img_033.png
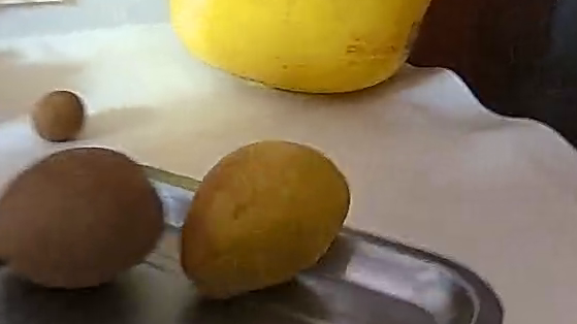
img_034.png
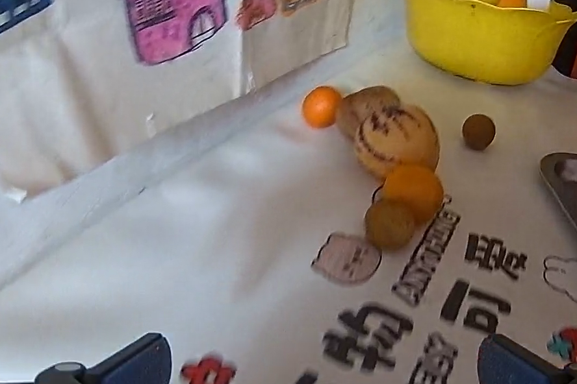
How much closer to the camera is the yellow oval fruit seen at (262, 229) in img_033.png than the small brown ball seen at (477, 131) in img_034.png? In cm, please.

8.4 centimetres

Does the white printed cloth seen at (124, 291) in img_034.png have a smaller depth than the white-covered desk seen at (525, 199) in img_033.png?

yes

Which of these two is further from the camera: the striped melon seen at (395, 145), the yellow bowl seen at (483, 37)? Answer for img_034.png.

the yellow bowl

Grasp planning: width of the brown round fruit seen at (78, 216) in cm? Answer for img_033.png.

6.3 centimetres

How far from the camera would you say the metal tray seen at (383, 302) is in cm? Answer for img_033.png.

29.6 centimetres

